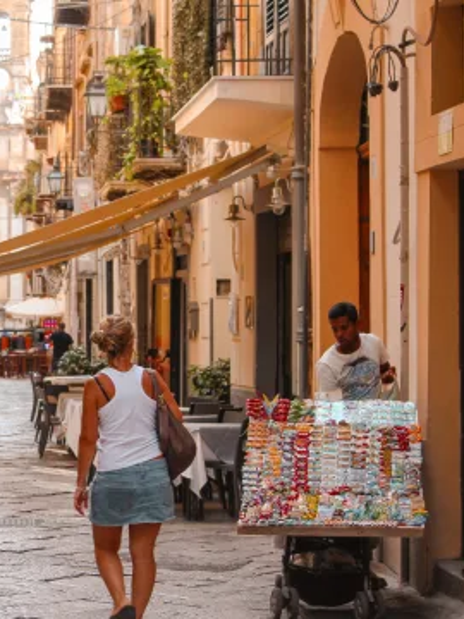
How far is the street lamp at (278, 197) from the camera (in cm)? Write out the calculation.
Edge pixels: (279, 178), (279, 215)
Physical size: about 34.3 cm
Size in the image = 215 - 178 = 37 px
Focal length: about 1710 px
Depth = focal length * physical size / size in the image = 1710 * 34.3 / 37 = 1585.2 cm
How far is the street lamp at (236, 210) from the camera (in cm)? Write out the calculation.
Edge pixels: (237, 195), (237, 222)
Physical size: about 29.8 cm
Size in the image = 222 - 195 = 27 px
Depth = focal length * physical size / size in the image = 1710 * 29.8 / 27 = 1887.3 cm
